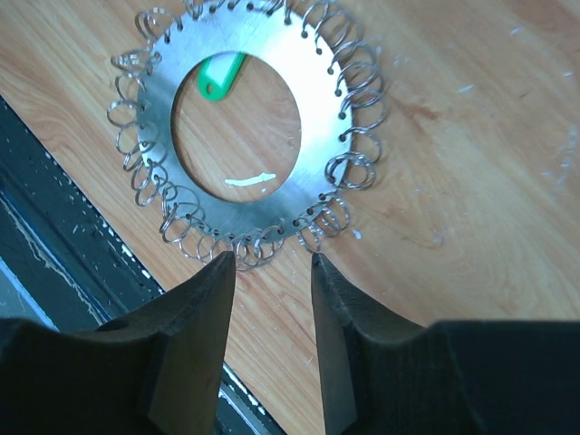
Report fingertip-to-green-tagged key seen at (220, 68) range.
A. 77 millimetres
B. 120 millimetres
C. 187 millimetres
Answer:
B
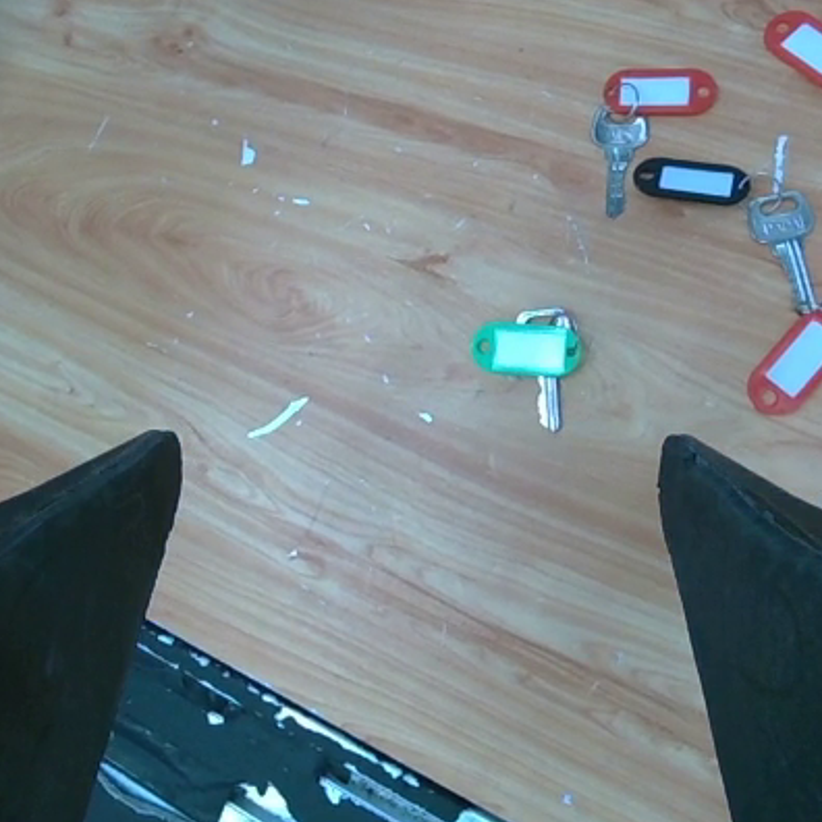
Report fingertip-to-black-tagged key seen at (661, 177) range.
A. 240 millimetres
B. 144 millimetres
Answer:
A
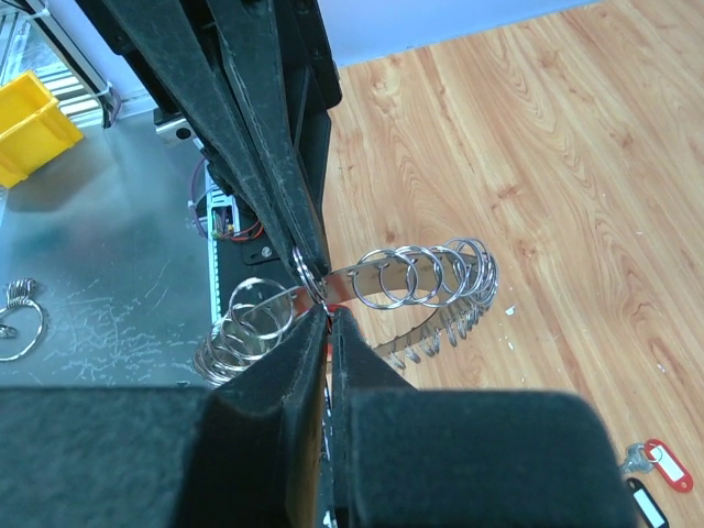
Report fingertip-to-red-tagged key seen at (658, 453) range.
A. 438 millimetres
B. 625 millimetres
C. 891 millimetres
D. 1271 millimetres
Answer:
A
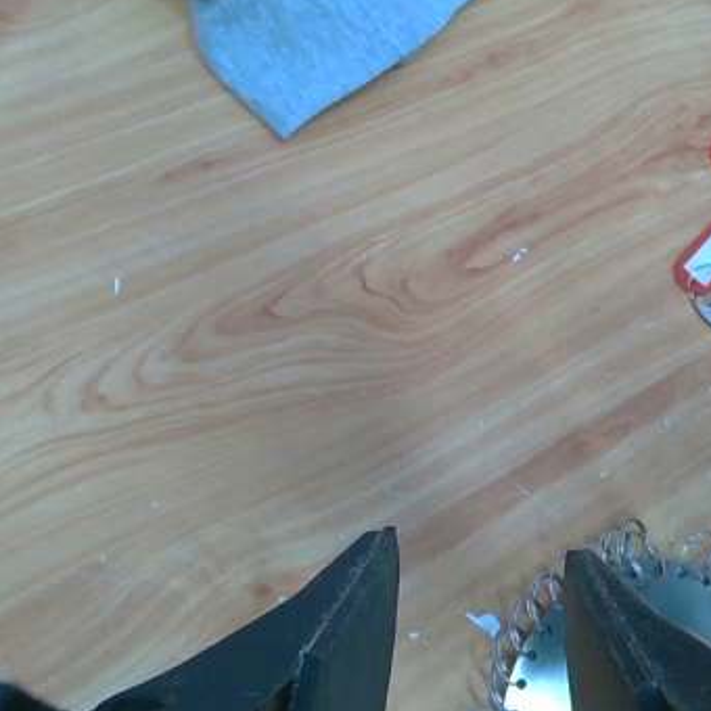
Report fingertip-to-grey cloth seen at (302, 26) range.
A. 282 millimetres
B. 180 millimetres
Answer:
A
